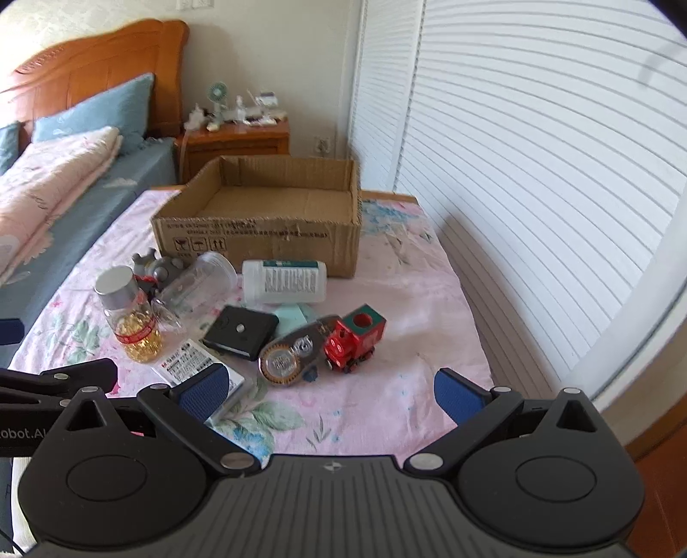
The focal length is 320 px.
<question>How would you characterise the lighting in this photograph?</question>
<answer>The scene is brightly and fairly evenly lit.</answer>
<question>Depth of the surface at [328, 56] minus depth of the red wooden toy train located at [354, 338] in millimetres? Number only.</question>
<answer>995</answer>
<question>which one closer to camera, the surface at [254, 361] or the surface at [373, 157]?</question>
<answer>surface at [254, 361]</answer>
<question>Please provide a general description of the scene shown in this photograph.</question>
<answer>The photograph shows a bedroom in which a table covered with a floral cloth holds an open box and an assortment of small objects. A bed with a headboard and a nightstand stand in the background, and a white slatted surface lies to the right. Dark gripper parts with blue pads are visible in the foreground.</answer>
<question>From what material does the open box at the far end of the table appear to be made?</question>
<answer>It appears to be made of brown cardboard.</answer>
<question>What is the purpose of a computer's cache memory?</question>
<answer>Cache memory stores frequently used data so that the processor can access it more quickly.</answer>
